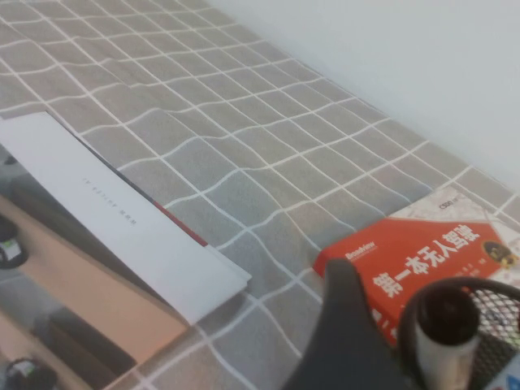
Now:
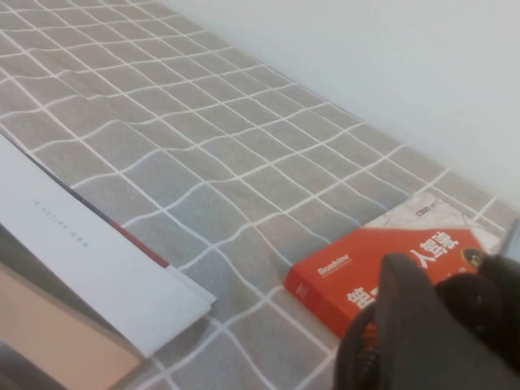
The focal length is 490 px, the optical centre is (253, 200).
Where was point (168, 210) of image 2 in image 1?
[205, 194]
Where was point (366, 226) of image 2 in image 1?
[390, 216]
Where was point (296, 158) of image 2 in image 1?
[324, 150]
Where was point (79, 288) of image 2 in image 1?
[129, 261]
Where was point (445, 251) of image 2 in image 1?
[466, 243]
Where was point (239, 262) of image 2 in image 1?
[271, 244]
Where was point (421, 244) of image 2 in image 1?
[443, 236]
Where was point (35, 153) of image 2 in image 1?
[83, 136]
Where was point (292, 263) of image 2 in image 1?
[320, 248]
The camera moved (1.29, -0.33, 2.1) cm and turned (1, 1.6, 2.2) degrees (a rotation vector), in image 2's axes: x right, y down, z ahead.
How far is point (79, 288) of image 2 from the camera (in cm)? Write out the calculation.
Match in image 1: (129, 261)
Lens distortion: small
With the camera's turn undone = (129, 261) rotated by (-1, -1.6, -2.2) degrees = (117, 275)
Parallax in x = 117 − 79 = 38 px
Pixels from centre = 117 − 253 = -136 px
Depth = (focal length × move right − pixels from centre × move ahead) / parallax = (490 × 1.29 − (-136) × 2.1) / 38 = (632.1 − (-285.6)) / 38 = 917.7 / 38 = 24.2 cm
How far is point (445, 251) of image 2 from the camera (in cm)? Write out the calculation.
Match in image 1: (466, 243)
Lens distortion: small
With the camera's turn undone = (466, 243) rotated by (-1, -1.6, -2.2) degrees = (452, 243)
Parallax in y = 243 − 251 = -8 px, too small to triangulate
Depth by eye ≈ 33.5 cm
